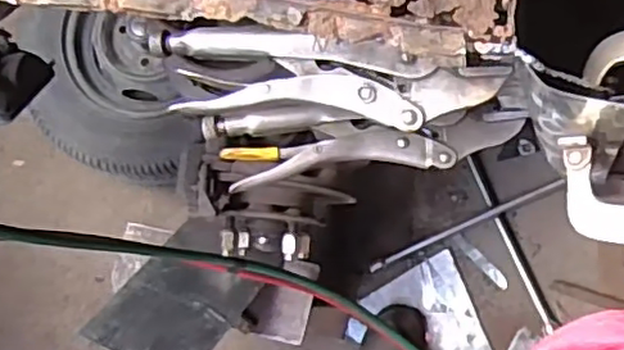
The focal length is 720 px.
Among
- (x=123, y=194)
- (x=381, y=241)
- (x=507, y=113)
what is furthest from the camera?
(x=123, y=194)

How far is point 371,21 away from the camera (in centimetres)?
36.2

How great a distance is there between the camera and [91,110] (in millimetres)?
1358

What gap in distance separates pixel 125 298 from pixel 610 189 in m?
0.753

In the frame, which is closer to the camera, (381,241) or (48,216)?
(381,241)

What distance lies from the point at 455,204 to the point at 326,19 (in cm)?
101.2

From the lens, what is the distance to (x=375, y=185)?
1.322m

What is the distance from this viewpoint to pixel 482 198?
52.00 inches

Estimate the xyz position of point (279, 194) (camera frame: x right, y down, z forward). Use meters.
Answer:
(-0.039, 0.024, 0.905)

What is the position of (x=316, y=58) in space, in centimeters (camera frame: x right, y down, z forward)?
(0.3, -6.8, 42.3)

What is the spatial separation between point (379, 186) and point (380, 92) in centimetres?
92.1

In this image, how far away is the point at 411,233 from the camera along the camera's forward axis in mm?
1333

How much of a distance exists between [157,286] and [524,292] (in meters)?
0.646

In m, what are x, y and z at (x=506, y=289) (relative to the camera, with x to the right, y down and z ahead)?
(0.356, 0.208, 1.293)

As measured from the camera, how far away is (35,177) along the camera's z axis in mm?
1538

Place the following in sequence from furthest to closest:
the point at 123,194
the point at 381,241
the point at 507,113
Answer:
the point at 123,194, the point at 381,241, the point at 507,113

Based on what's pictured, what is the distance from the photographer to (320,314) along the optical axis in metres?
1.333

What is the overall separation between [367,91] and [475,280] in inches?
38.21

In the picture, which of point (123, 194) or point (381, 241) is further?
point (123, 194)

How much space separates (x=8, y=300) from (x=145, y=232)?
55.7cm

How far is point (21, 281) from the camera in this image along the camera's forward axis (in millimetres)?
1574

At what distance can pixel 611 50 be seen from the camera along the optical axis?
0.425 metres
